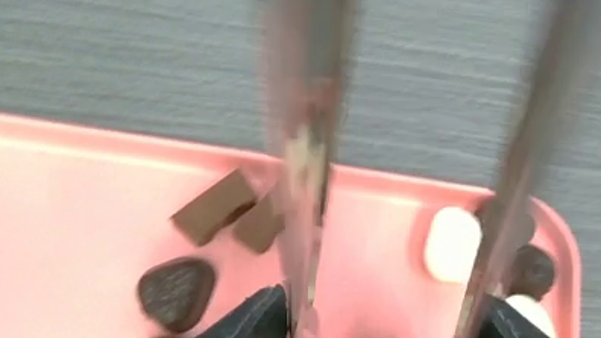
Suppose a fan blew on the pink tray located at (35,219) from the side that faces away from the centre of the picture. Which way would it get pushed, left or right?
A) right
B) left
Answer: A) right
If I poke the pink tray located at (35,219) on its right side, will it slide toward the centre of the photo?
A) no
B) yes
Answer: A) no
